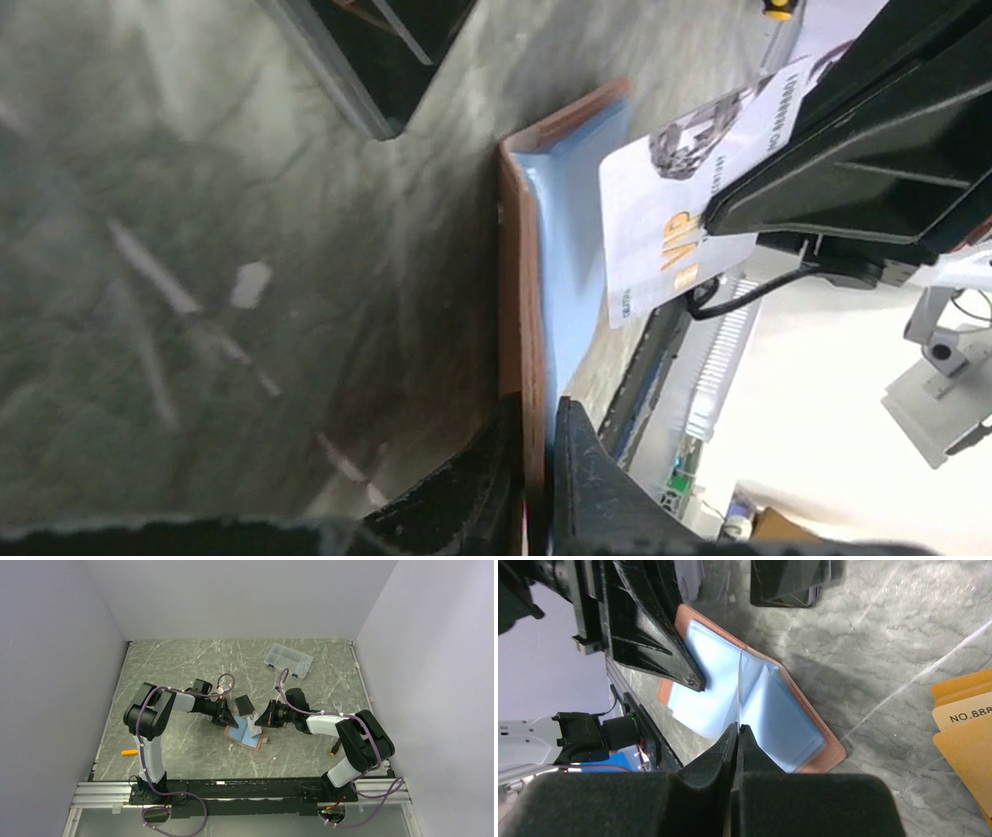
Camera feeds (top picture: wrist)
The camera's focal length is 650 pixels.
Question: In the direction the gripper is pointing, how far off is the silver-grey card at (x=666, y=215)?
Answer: 0.047 m ahead.

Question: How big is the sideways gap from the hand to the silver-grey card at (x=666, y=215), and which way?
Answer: It comes to 0.029 m right.

